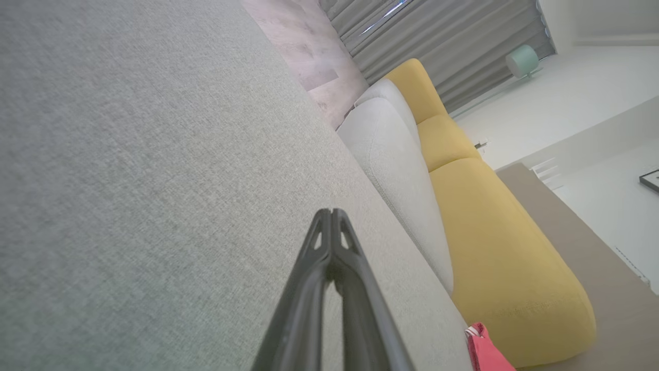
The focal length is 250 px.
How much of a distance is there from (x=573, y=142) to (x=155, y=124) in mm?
2243

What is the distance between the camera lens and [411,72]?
2520 millimetres

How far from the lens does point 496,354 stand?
46.0cm

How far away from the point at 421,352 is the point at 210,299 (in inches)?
10.32

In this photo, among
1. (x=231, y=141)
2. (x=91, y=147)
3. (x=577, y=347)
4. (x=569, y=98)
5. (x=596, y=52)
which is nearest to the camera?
(x=91, y=147)

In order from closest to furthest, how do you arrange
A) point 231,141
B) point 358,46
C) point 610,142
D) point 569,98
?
point 231,141 < point 610,142 < point 569,98 < point 358,46

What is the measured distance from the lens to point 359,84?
111.57 inches

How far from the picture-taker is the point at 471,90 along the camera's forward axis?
10.580 feet

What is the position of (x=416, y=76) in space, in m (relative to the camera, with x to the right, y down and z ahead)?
(0.881, -1.215, 2.514)

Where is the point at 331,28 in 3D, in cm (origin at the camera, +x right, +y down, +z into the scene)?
(3.1, -205.1, 302.5)

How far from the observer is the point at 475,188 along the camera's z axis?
1.248 meters

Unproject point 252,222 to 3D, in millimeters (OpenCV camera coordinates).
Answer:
(-54, 18, 175)

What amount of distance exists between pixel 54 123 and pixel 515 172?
2.072 metres

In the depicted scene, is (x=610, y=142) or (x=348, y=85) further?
(x=348, y=85)

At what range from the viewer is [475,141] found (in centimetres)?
231.7

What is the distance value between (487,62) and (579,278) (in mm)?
3057

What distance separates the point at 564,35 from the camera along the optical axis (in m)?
2.685

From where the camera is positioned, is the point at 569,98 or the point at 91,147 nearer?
the point at 91,147

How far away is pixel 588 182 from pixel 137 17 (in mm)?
2266

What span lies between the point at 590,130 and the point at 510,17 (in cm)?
210.0

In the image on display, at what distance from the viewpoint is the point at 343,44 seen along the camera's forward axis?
3199 mm

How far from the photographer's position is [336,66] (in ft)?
7.725

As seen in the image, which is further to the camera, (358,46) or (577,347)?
(358,46)
